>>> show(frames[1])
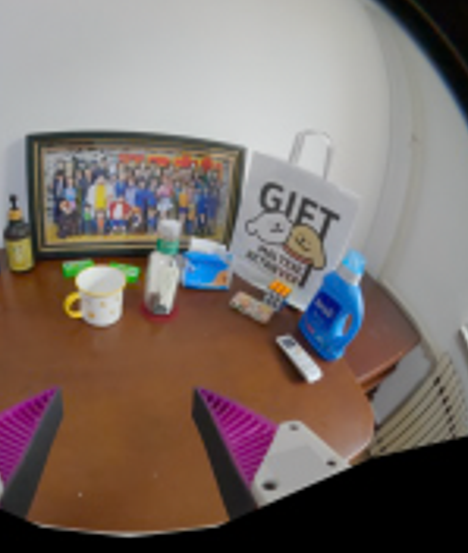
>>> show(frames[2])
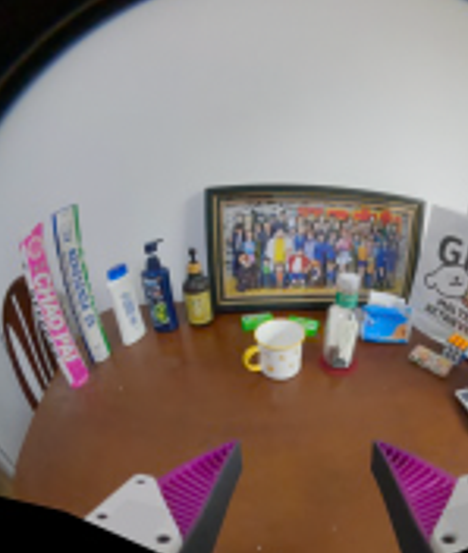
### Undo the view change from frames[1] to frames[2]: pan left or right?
right

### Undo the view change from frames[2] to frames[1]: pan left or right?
left

